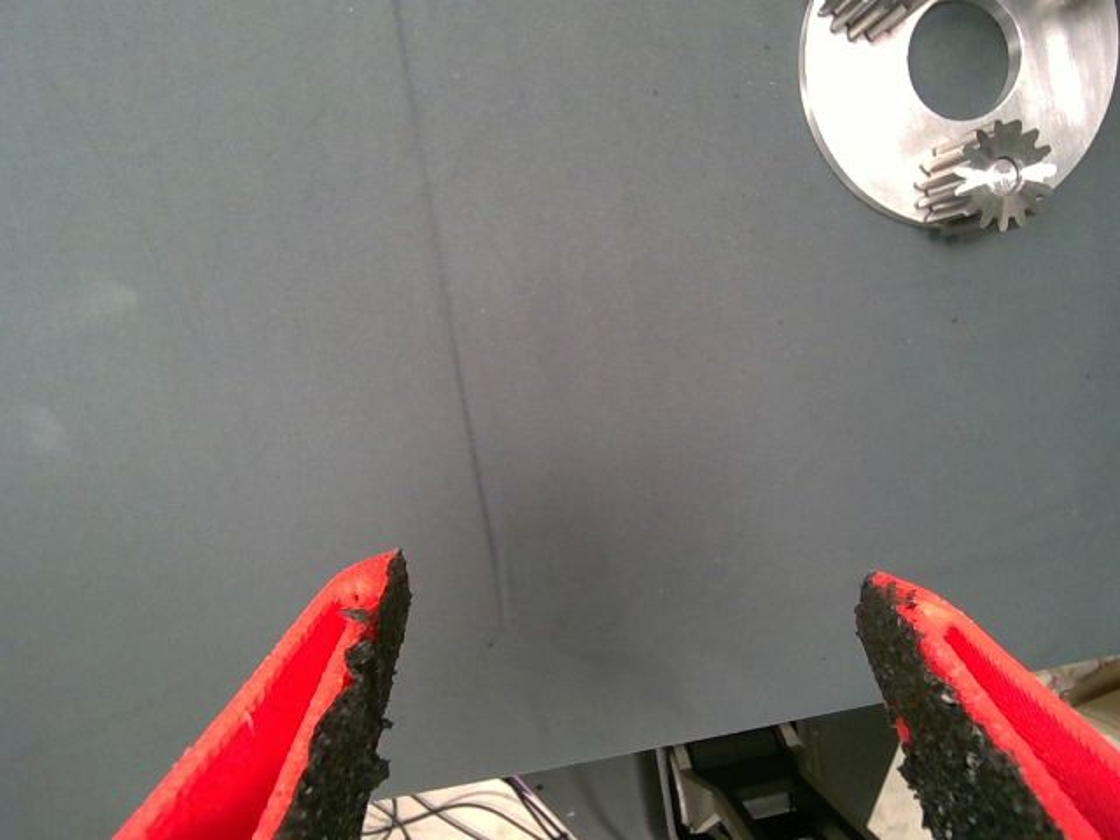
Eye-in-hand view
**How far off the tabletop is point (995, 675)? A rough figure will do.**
about 222 millimetres

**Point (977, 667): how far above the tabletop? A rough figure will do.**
about 219 millimetres

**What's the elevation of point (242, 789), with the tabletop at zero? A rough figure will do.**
about 226 millimetres

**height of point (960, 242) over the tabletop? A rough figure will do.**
about 0 millimetres

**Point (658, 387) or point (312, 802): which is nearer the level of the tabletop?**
point (658, 387)

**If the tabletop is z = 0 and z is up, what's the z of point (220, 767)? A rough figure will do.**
about 226 millimetres

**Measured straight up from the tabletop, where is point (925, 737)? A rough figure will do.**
about 217 millimetres

